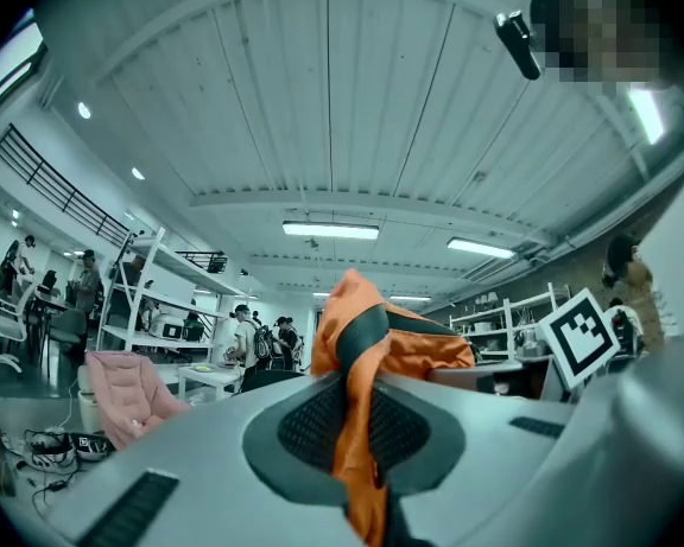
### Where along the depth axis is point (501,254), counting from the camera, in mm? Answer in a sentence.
Point (501,254) appears at a camera distance of 2094 mm.

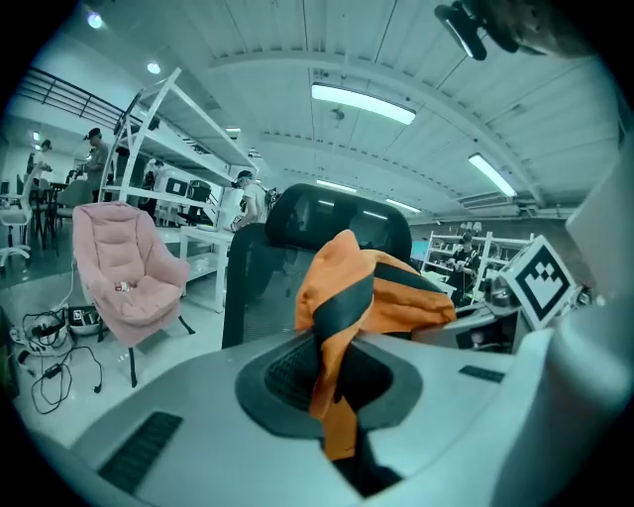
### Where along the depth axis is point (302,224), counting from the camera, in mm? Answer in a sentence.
Point (302,224) appears at a camera distance of 342 mm.

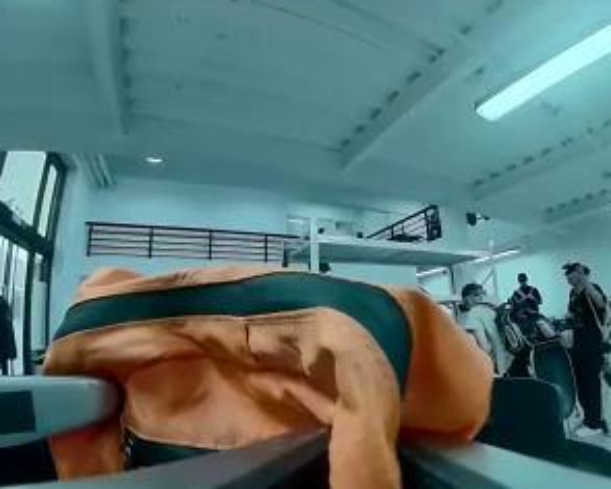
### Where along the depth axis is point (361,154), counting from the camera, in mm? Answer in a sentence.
Point (361,154) appears at a camera distance of 2618 mm.

